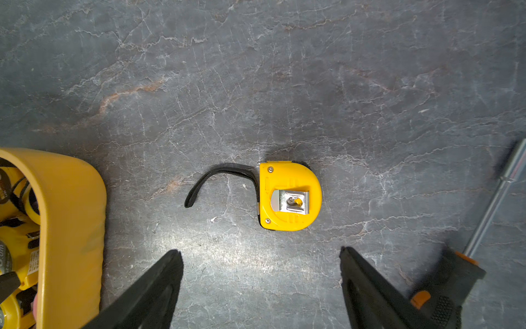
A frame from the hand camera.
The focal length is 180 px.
Prompt: so is the yellow-orange storage box near (x=71, y=213) left of the tool tip or what
Answer yes or no.
Response: Yes.

Prompt: In the eye-in-hand camera, how far vertically is the black-and-orange screwdriver near (x=455, y=274) from the gripper's approach line (mm)?
Response: 58 down

Prompt: What's the camera's distance to the black-and-orange screwdriver near (x=455, y=274) (mm)? Leave out the unit.
Response: 152

